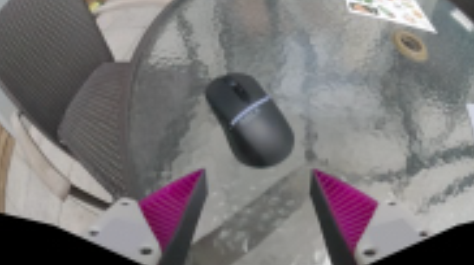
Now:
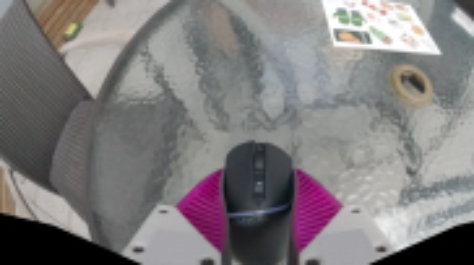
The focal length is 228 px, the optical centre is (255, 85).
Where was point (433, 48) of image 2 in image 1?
[428, 26]
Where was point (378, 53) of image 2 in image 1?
[384, 21]
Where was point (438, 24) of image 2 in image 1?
[437, 15]
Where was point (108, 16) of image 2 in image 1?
out of view
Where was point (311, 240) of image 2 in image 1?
on the gripper
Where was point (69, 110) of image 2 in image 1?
[91, 69]
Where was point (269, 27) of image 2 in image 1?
out of view
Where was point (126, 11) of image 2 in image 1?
out of view
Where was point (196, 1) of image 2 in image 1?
out of view
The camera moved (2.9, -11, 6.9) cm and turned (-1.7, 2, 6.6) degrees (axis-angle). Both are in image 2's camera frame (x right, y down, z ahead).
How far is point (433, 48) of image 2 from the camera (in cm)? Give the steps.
Same point in image 1: (428, 26)
Lens distortion: too large to triangulate
Depth ≈ 31.2 cm
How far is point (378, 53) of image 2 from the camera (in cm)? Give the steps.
Same point in image 1: (384, 21)
Lens distortion: too large to triangulate
Depth ≈ 30.8 cm
